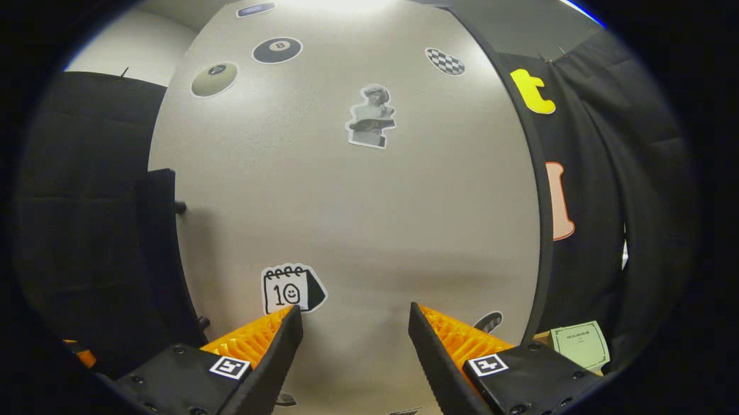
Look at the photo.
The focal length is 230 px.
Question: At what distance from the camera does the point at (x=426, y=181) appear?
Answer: ~17.1 centimetres

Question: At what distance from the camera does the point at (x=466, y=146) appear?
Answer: ~18.2 centimetres

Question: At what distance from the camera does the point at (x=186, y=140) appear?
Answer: ~12.8 centimetres

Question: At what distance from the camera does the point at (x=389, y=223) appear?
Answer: ~16.2 centimetres

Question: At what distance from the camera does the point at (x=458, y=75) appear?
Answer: ~18.5 centimetres

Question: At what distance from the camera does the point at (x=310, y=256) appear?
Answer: ~14.5 centimetres

